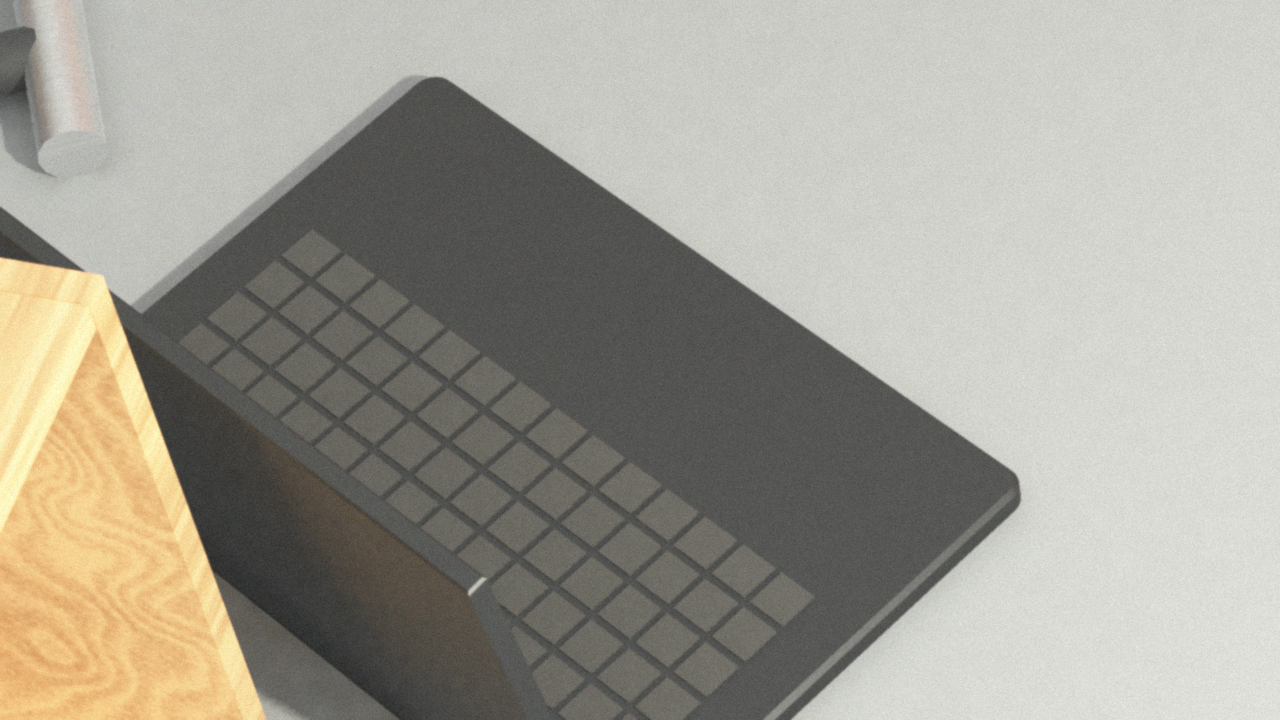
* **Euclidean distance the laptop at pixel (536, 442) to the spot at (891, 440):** 0.13 metres
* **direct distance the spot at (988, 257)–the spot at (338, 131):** 0.26 metres
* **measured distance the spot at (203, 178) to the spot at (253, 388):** 0.12 metres
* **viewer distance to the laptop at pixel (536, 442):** 1.79 metres
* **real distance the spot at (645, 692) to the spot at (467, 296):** 0.19 metres
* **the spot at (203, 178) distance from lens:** 1.91 metres
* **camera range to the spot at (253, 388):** 1.82 metres
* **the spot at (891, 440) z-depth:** 1.77 metres
